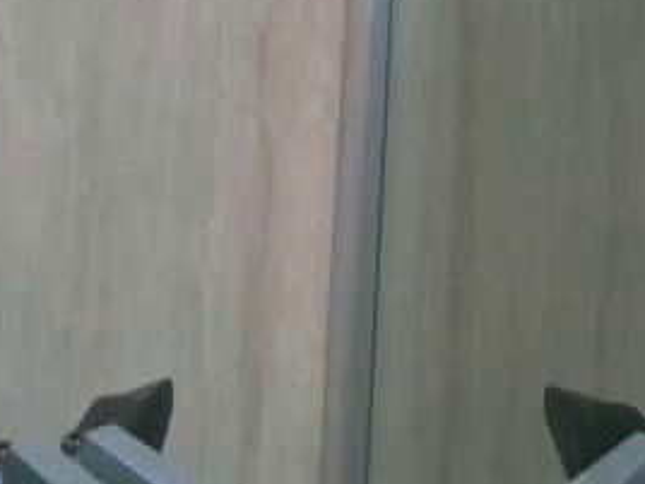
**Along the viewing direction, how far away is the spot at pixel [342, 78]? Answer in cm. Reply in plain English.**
The spot at pixel [342, 78] sits about 74.5 cm away.

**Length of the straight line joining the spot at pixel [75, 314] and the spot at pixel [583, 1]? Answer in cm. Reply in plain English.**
43.3 cm

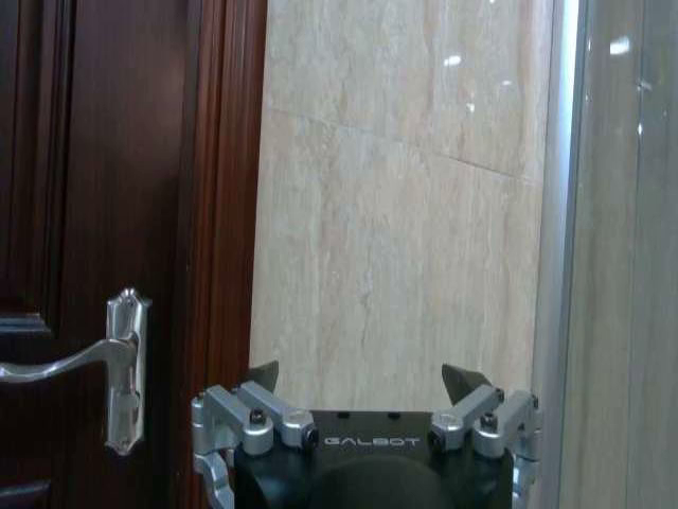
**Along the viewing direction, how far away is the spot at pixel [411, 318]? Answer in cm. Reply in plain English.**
The spot at pixel [411, 318] sits about 45.7 cm away.

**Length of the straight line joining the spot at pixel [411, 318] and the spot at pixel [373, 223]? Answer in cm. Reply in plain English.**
11.1 cm

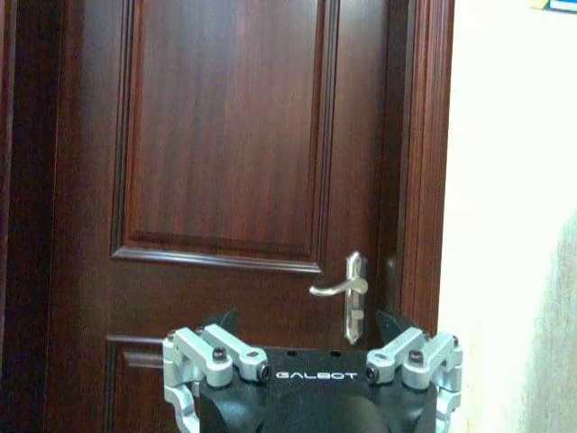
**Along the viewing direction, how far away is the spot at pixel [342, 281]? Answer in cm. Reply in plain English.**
The spot at pixel [342, 281] sits about 59.5 cm away.

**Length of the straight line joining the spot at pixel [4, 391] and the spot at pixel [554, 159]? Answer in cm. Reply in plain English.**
100.1 cm

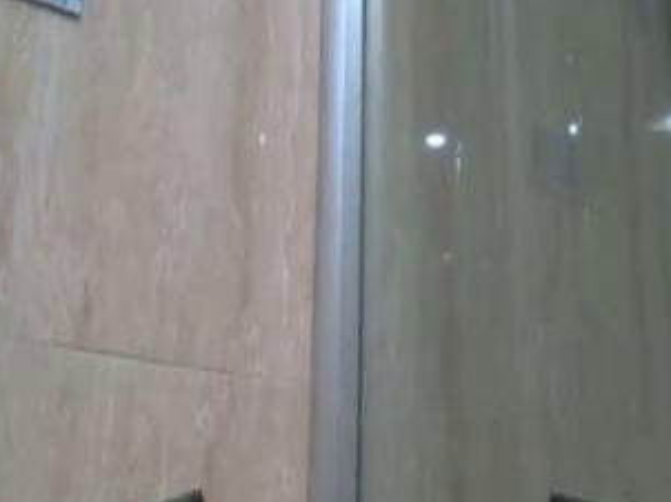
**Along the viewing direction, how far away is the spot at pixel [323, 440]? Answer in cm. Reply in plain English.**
The spot at pixel [323, 440] sits about 59.5 cm away.

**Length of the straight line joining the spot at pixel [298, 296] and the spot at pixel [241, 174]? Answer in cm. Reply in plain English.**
9.4 cm

